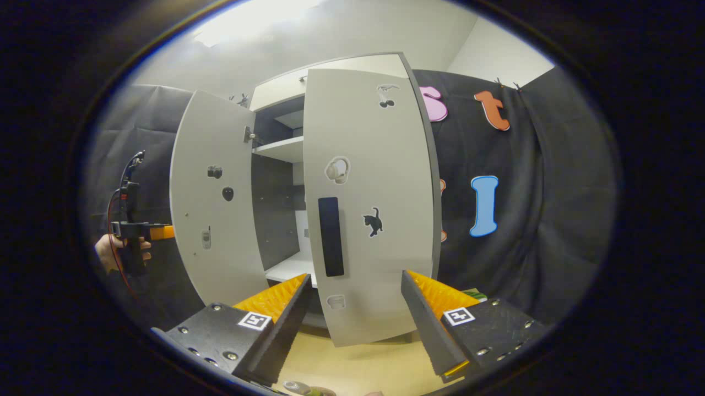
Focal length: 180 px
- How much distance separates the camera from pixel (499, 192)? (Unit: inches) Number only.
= 25.5
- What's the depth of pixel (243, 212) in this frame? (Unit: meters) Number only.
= 0.419
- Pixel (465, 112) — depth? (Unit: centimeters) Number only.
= 63.1
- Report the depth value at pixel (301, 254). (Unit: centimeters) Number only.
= 70.3
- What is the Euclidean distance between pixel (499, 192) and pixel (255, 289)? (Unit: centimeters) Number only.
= 109.4
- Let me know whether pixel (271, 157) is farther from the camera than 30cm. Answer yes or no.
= Yes
